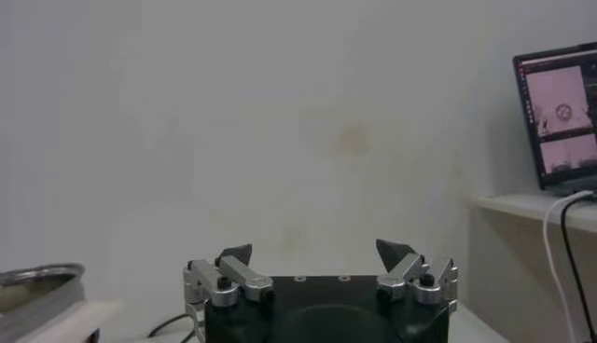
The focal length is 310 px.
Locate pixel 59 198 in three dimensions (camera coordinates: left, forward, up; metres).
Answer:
(0.474, 0.597, -0.041)

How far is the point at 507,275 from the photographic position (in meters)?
0.666

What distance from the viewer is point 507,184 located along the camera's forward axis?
2.169ft

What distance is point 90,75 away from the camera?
23.13 inches

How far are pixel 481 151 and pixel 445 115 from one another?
0.371ft

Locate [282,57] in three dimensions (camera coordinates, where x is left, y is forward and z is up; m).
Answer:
(0.037, 0.611, 0.239)

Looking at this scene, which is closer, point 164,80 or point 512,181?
point 164,80

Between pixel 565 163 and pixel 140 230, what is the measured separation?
83.5 cm

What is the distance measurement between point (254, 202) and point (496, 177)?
521 millimetres

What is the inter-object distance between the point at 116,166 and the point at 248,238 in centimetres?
29.6

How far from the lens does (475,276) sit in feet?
2.168

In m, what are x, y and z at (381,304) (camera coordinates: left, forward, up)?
(-0.038, 0.145, -0.060)

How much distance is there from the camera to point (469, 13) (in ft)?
2.094

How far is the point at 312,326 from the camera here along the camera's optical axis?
0.419 ft

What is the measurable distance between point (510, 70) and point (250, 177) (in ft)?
1.973

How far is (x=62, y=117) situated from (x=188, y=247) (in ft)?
1.143

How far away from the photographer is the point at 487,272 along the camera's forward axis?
0.663m

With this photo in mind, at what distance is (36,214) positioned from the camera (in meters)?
0.595

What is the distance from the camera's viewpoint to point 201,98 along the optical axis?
0.604 metres
